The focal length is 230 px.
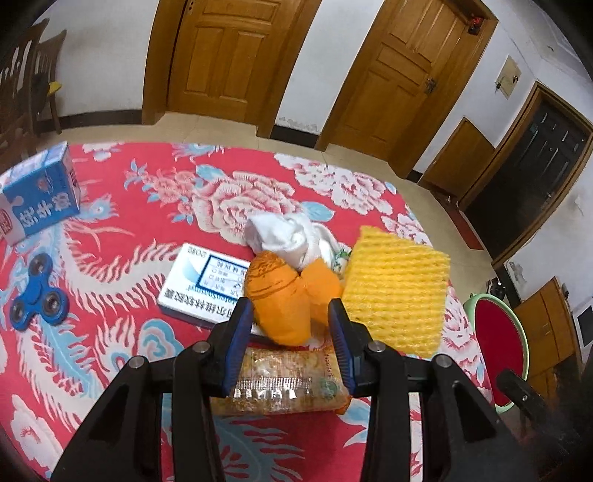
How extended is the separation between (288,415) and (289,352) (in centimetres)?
4.6

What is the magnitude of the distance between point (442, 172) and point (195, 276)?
2.480 meters

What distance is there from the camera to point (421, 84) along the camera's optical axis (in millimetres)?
1398

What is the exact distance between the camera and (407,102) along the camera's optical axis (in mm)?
1558

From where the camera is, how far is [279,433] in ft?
0.347

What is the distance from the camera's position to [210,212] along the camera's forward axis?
0.660 ft

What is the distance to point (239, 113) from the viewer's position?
1.531 metres

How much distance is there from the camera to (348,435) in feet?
0.371

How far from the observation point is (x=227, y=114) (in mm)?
1526

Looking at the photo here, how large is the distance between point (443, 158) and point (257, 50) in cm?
189.4

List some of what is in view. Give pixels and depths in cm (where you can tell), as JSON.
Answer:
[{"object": "yellow foam net", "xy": [397, 289]}, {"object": "crumpled white tissue", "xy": [282, 234], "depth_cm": 15.0}, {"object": "blue milk box", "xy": [40, 192]}, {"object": "clear snack pack", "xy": [277, 382]}, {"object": "blue fidget spinner", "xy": [37, 292]}, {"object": "flat white carton", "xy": [200, 281], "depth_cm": 13.6}]

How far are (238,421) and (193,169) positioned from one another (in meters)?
0.245

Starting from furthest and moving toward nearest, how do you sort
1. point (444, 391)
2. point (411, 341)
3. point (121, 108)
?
point (121, 108)
point (411, 341)
point (444, 391)

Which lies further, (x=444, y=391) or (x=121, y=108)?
(x=121, y=108)

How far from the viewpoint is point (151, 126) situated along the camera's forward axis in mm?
1249

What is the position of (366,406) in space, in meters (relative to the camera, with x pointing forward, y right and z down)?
(0.131, 0.054, 0.118)

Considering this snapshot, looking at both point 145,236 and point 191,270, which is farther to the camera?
point 145,236

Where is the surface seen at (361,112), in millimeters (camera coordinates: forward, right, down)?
(1635, 573, -1120)
